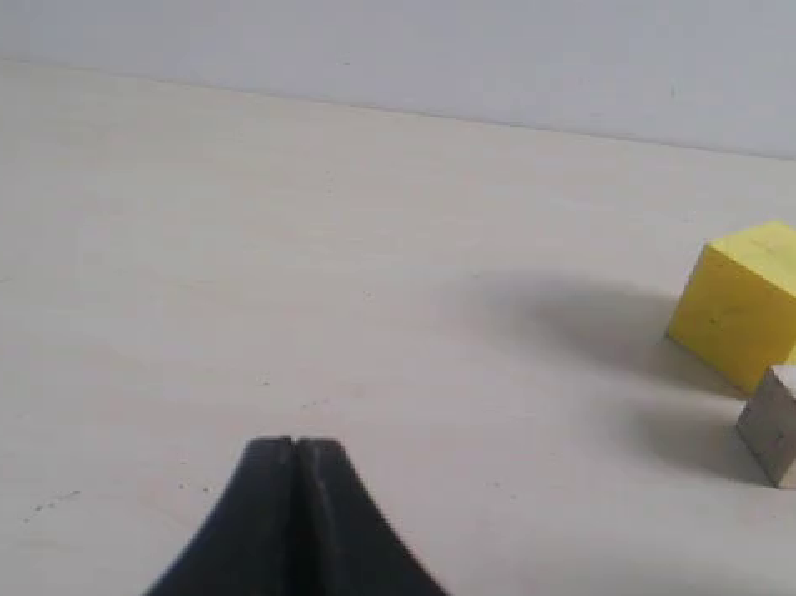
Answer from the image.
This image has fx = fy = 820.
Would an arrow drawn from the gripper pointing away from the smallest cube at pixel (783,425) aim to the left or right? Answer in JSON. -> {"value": "left"}
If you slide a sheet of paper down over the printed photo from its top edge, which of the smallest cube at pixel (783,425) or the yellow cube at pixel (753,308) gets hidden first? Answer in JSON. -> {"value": "the yellow cube"}
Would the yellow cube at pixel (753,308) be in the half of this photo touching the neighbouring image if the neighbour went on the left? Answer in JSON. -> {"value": "no"}
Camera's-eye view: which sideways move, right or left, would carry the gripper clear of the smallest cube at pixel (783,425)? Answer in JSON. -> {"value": "left"}
